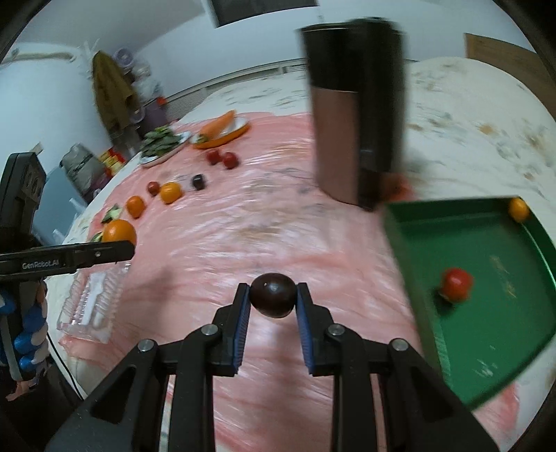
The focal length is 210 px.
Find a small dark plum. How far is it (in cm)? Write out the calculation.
Pixel: (273, 292)
Endpoints: (265, 315), (279, 273)
Size in the image = √((279 − 265)² + (315 − 273)²) = 44 px
Real size ≈ 2.5 cm
Distance = focal length × real size / size in the image = 210 × 2.5 / 44 = 11.9 cm
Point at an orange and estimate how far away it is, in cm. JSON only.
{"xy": [118, 229], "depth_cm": 16.4}
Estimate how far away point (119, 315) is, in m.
0.212
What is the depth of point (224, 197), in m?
0.325
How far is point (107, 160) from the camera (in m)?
1.448
